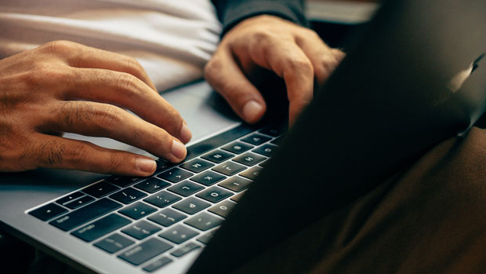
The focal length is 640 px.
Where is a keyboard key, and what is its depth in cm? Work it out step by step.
Location: (85, 214)
Opposite edges: (54, 225), (117, 202)
Apparent span = sqrt((117 - 54)^2 + (225 - 202)^2) = 67 px
True span: about 3.8 cm
Distance from the camera = focal length * true span / apparent span = 640 * 3.8 / 67 = 36.3 cm
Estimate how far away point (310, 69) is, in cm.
46.8
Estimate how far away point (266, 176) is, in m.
0.276
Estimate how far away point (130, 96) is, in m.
0.417
